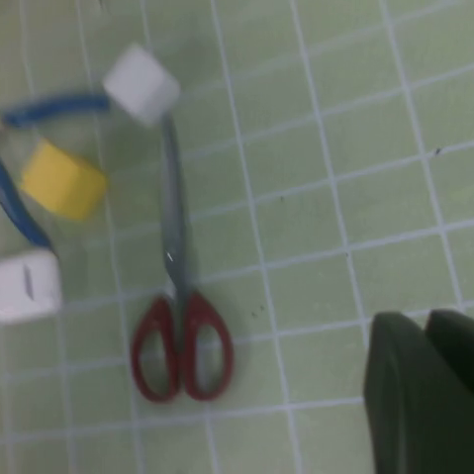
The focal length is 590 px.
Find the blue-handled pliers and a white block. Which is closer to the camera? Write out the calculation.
Blue-handled pliers: at (22, 117), depth ≈ 40.3 cm
White block: at (139, 83), depth ≈ 32.9 cm
Compare the depths: 32.9 < 40.3
Closer to the camera: white block
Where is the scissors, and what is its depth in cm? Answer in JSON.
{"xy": [191, 306], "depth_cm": 31.2}
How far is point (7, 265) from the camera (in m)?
0.377
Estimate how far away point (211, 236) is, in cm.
30.2
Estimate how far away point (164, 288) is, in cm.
34.2
